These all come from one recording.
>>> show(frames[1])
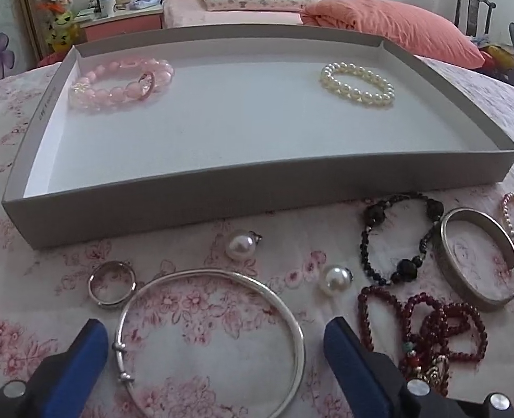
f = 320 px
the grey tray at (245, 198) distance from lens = 14.2 cm
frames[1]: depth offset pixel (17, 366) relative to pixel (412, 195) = -8.6 cm
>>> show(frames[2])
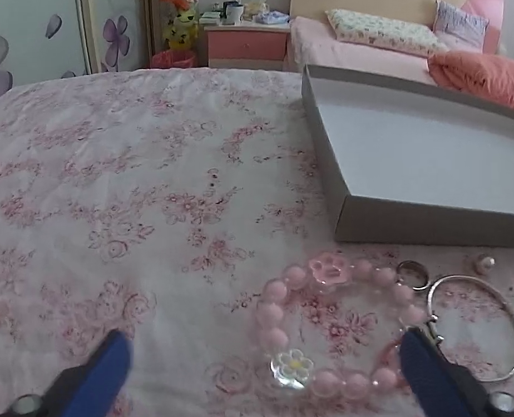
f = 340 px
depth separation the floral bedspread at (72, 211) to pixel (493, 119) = 13.1 cm
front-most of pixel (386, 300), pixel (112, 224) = pixel (386, 300)
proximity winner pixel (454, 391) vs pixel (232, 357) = pixel (454, 391)
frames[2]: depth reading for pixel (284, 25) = 171.6 cm
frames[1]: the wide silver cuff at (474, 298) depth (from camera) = 12.9 cm
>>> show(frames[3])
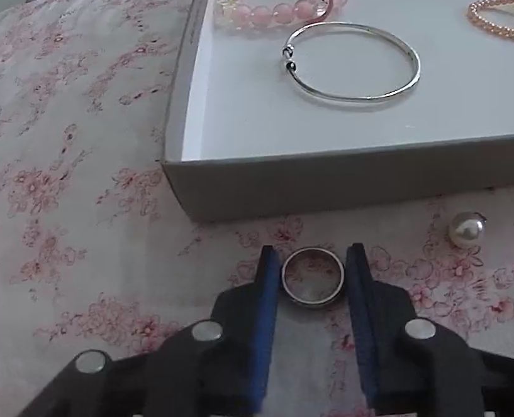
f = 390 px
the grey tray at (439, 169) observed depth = 11.9 cm
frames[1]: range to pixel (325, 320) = 12.3 cm
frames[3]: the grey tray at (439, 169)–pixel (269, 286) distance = 6.9 cm
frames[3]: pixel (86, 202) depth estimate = 15.9 cm
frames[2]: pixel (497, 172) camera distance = 26.9 cm
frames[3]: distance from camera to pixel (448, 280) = 12.0 cm
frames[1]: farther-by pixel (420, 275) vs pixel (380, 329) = 2.0 cm
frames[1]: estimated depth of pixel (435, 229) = 16.1 cm
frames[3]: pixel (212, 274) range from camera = 13.4 cm
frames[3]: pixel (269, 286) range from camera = 10.4 cm
